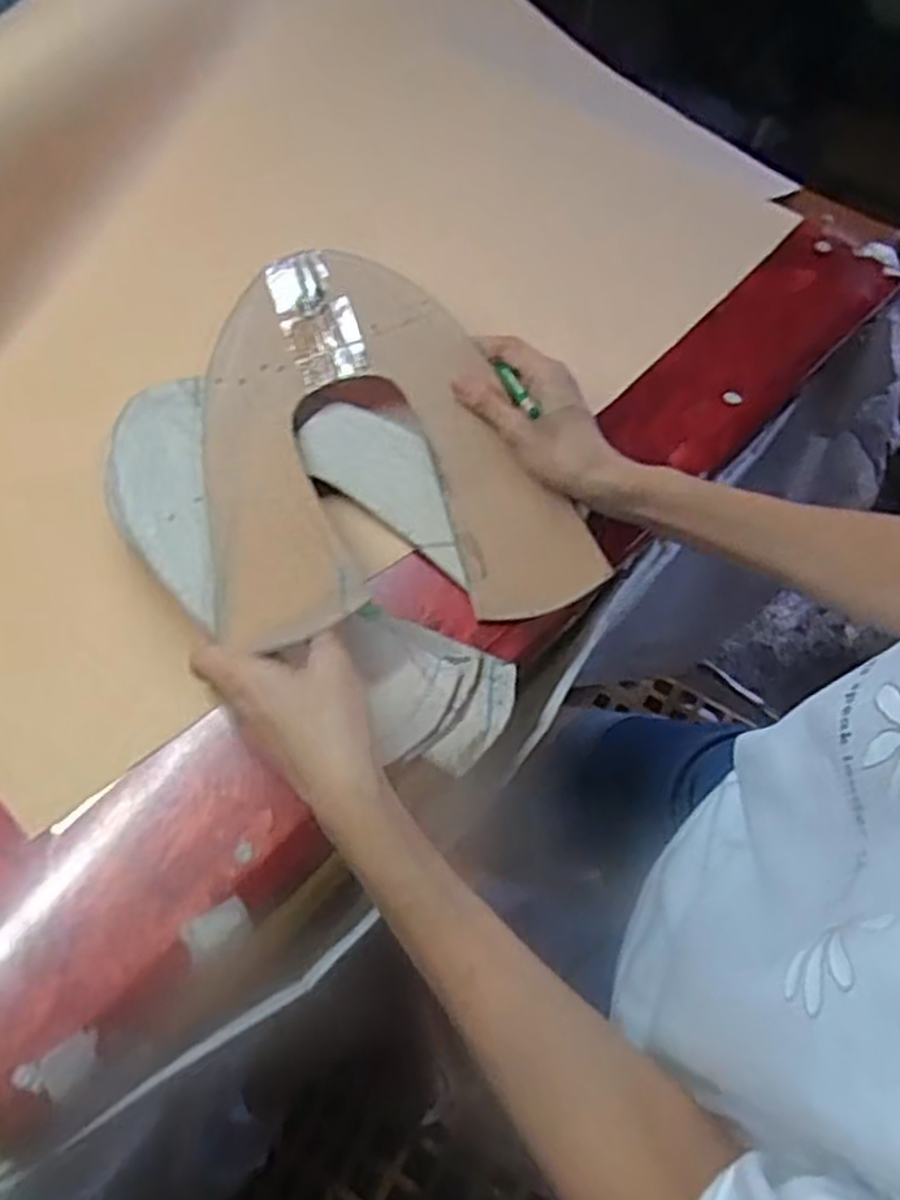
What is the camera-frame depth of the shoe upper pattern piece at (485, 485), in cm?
51.6
